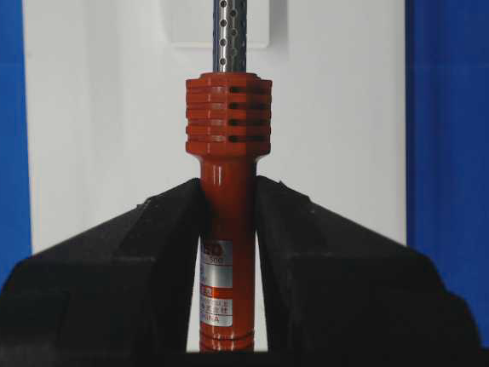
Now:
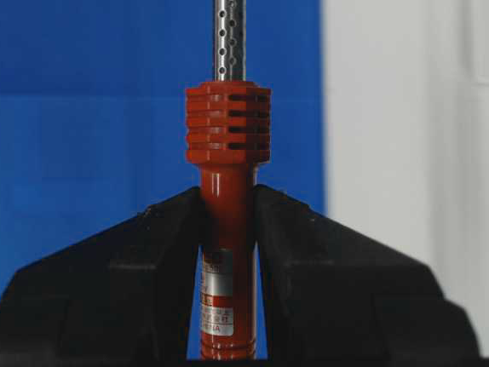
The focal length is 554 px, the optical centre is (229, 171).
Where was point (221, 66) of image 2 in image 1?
moved
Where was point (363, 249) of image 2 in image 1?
on the gripper
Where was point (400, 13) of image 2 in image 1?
[105, 21]
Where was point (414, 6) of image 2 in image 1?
[118, 14]
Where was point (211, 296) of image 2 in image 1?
moved
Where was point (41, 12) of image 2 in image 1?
out of view
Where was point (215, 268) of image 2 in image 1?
moved
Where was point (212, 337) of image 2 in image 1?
moved
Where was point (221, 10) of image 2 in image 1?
moved
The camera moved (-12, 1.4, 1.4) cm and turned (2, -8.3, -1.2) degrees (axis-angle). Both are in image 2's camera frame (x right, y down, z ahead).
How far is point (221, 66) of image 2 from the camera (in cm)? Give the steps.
In image 1: it moved, so can't triangulate
Depth by eye ≈ 15.4 cm
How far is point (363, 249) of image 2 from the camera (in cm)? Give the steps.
In image 1: it moves with the camera, so can't triangulate
Depth by eye ≈ 8.9 cm
